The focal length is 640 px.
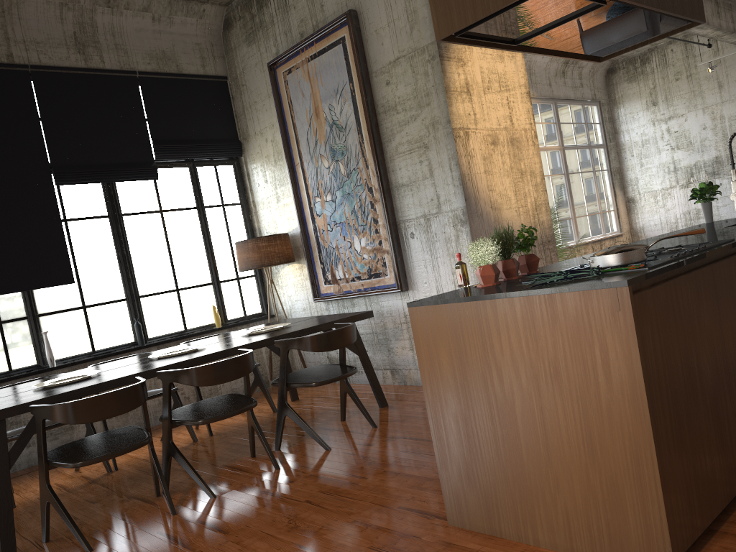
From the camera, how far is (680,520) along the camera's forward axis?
2.68 metres

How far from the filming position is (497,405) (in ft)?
10.3

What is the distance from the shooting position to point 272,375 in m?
8.56

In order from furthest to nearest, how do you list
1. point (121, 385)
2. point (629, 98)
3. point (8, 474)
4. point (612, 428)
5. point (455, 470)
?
point (629, 98) → point (121, 385) → point (8, 474) → point (455, 470) → point (612, 428)

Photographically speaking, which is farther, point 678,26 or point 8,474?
point 8,474

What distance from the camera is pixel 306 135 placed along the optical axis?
309 inches

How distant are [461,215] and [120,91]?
4.63m

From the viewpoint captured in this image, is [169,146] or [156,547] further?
[169,146]

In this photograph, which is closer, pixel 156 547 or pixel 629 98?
pixel 156 547

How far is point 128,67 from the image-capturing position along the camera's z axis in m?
8.00

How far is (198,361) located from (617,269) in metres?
3.51

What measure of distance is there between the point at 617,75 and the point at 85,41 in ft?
42.9

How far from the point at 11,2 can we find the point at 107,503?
5.64 metres

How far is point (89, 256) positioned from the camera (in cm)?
760

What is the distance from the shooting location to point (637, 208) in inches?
642

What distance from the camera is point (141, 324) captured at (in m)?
7.90

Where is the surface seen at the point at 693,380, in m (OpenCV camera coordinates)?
(1.48, 0.38, 2.89)

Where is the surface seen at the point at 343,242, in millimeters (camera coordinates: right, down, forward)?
(-291, -653, 7705)

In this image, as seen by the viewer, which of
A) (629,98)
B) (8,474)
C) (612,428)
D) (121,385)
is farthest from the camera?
(629,98)

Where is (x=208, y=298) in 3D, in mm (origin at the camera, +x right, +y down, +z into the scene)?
(-2144, 28, 8580)

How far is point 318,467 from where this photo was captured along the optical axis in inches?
197

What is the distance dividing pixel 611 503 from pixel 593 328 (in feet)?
2.55

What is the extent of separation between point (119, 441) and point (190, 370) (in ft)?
2.27
